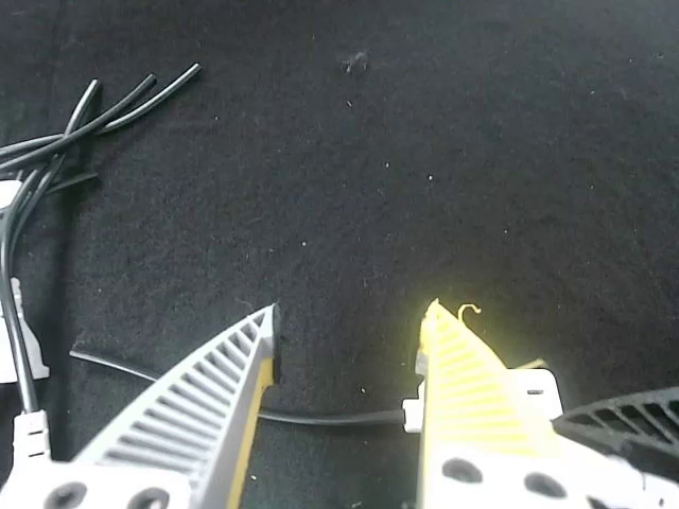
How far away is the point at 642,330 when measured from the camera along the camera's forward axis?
213 mm

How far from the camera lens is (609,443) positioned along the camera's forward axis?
0.339 feet

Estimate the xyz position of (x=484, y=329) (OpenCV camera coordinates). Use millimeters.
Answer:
(68, 36, 210)

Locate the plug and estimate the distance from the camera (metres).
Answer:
(411, 415), 0.186 metres

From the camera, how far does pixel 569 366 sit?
0.204 meters

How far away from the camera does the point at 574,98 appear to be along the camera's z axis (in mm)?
283

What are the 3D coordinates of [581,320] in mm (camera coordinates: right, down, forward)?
(113, 33, 214)

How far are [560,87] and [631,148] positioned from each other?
0.054m

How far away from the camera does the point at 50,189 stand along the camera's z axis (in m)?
0.225

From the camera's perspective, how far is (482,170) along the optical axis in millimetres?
253

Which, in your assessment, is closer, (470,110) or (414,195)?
(414,195)

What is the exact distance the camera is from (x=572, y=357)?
0.675ft

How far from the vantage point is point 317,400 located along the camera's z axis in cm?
19.2

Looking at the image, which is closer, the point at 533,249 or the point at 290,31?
the point at 533,249

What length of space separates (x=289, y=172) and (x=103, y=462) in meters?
0.185

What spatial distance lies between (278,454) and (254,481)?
0.013 meters

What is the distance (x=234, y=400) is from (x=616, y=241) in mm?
216

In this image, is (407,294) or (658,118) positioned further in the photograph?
(658,118)
